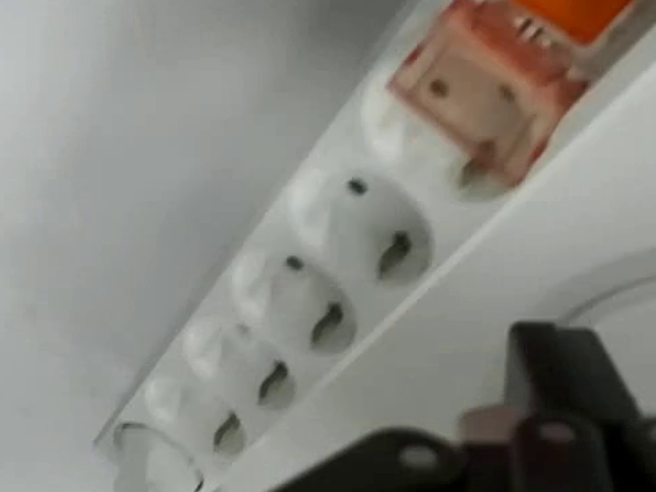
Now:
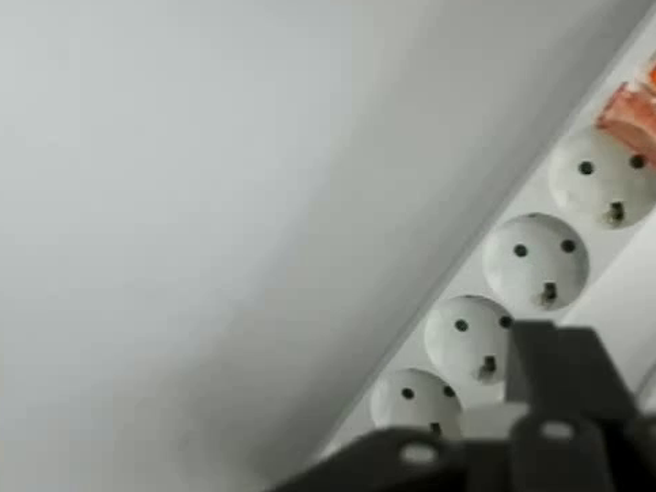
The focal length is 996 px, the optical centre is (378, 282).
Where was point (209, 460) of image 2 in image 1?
[55, 333]
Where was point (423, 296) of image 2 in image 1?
[259, 199]
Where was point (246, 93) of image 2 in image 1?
out of view
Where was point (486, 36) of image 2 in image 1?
out of view
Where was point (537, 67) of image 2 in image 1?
out of view
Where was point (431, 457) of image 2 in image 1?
on the gripper
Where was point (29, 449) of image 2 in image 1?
out of view
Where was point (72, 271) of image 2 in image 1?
out of view
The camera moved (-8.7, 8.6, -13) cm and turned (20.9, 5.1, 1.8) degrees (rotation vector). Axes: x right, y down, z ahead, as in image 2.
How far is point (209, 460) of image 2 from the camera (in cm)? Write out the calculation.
Same point in image 1: (55, 333)
Lens distortion: small
Without the rotation = (55, 333) rotated by (-20.9, -5.1, -1.8) degrees = (-76, 745)
Disparity in x = -76 − 209 = -285 px
Pixels from centre = -76 − 378 = -454 px
Depth = (focal length × move right − pixels from centre × move ahead) ÷ disparity = (996 × (-8.7) − (-454) × (-13)) ÷ (-285) = (-8665.2 − 5902) ÷ (-285) = -14567.2 ÷ (-285) = 51.1 cm
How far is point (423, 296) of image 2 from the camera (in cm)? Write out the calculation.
Same point in image 1: (259, 199)
Lens distortion: small
Without the rotation = (259, 199) rotated by (-20.9, -5.1, -1.8) degrees = (164, 578)
Disparity in y = 578 − 296 = 282 px
Pixels from centre = 578 − 282 = 296 px
Depth = (focal length × move down − pixels from centre × move ahead) ÷ disparity = (996 × 8.6 − 296 × (-13)) ÷ 282 = (8565.6 − (-3848)) ÷ 282 = 12413.6 ÷ 282 = 44.0 cm
